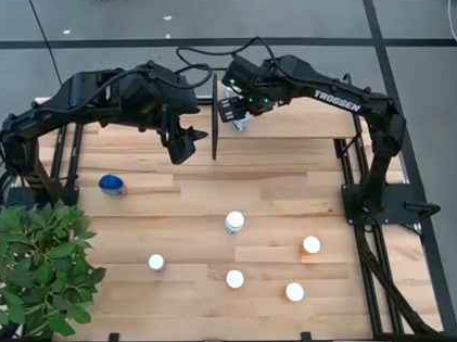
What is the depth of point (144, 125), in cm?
61.0
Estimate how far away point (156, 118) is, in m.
0.611
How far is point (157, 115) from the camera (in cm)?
60.3
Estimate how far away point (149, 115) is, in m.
0.599
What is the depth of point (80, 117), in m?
0.541
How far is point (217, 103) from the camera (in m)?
0.827
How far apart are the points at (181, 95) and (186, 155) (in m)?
0.107
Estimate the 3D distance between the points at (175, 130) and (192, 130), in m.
0.032
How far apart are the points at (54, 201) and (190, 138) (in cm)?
48.1
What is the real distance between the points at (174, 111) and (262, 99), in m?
0.236
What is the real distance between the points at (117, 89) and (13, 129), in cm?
21.3
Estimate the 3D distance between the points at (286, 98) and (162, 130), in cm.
27.4
